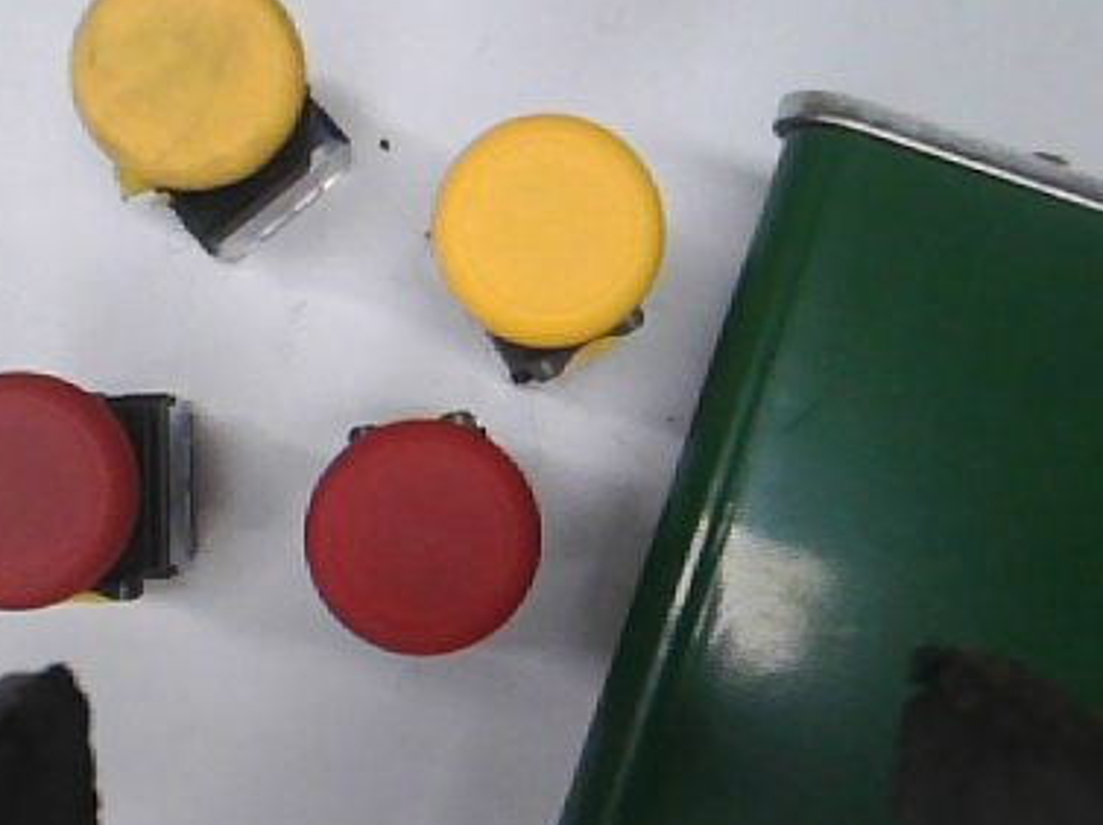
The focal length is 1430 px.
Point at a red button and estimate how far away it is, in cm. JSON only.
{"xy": [16, 475], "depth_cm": 22.9}
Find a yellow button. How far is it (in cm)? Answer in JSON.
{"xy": [185, 51], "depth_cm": 23.4}
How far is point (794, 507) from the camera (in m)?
0.24
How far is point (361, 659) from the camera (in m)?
0.30
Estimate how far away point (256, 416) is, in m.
0.31
